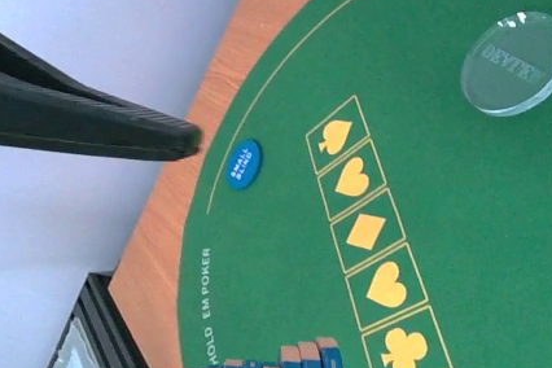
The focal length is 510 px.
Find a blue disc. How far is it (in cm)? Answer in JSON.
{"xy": [244, 160], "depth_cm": 48.6}
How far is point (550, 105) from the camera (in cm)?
28.3
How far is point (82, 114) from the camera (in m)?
0.089
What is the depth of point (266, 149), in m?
0.473
